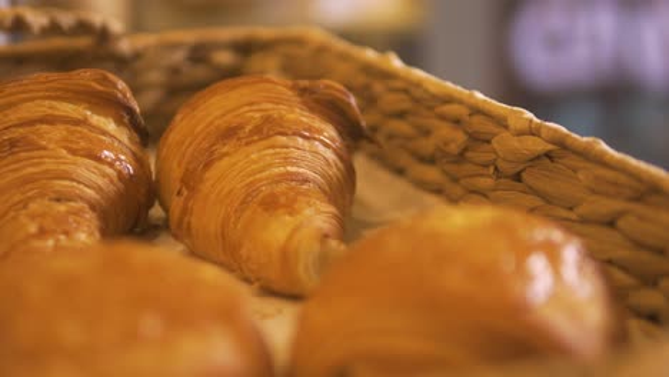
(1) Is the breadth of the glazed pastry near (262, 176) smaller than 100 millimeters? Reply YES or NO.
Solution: YES
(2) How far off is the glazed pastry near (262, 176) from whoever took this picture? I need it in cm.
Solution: Approx. 54.0 centimeters
